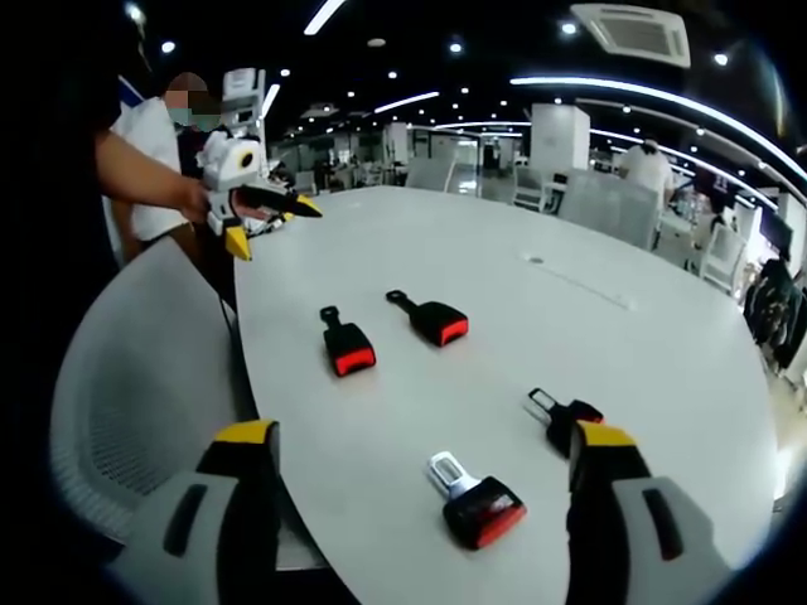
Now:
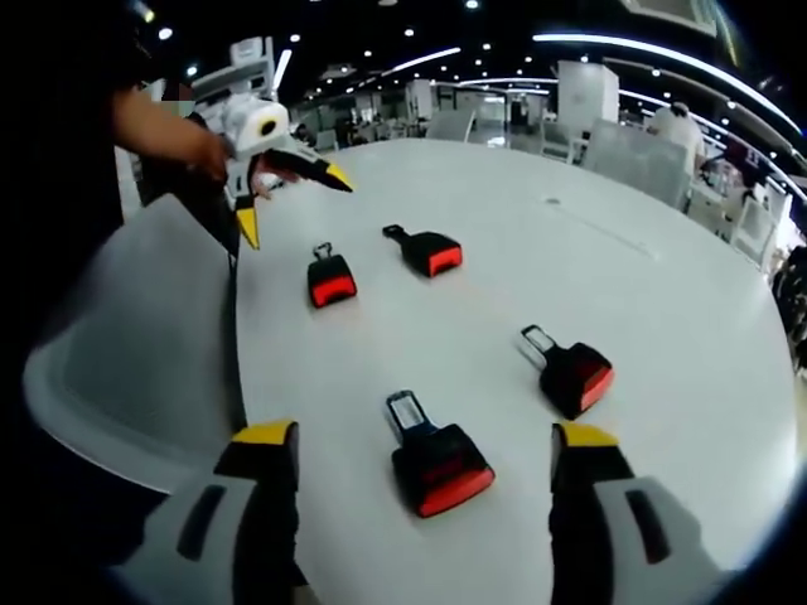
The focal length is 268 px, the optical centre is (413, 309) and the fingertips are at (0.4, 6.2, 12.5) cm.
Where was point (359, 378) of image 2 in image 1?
[396, 446]
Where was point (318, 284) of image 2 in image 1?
[339, 354]
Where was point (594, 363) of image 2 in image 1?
[589, 415]
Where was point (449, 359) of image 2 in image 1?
[471, 423]
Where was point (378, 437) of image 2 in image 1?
[424, 498]
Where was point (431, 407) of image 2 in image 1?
[467, 465]
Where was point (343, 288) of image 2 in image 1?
[364, 358]
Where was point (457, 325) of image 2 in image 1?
[471, 392]
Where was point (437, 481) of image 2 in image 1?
[485, 520]
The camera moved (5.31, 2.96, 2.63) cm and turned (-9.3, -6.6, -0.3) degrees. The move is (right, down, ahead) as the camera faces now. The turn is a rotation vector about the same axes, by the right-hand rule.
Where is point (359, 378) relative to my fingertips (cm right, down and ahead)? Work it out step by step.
In image 1: (396, 446)
Lens distortion: small
Corrected for the turn = (396, 446) rotated by (9.3, 6.6, 0.3) degrees = (427, 395)
Shift in x = 427 - 359 = 68 px
Pixels from centre = 427 - 413 = 14 px
Depth = (focal length × move right - pixels from centre × move ahead) / shift = (268 × 5.31 - 14 × 2.63) / 68 = (1423.08 - 36.82) / 68 = 1386.26 / 68 = 20.4 cm
Right of the camera ≈ -4.2 cm
Down from the camera ≈ 5.5 cm
From the fingertips = (right, down, depth) - fingertips = (-4.2, 5.5, 20.4) - (0.4, 6.2, 12.5) = (-4.6, -0.7, 7.9) cm
Between the fingers? no
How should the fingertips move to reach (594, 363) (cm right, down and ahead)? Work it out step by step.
In image 1: (589, 415)
Lens distortion: too large to triangulate
Estimated depth ≈ 16.0 cm
Right of the camera ≈ 13.2 cm
Down from the camera ≈ 4.0 cm
From the fingertips = (right, down, depth) - fingertips = (13.2, 4.0, 16.0) - (0.4, 6.2, 12.5) = (12.8, -2.2, 3.5) cm
Between the fingers? no
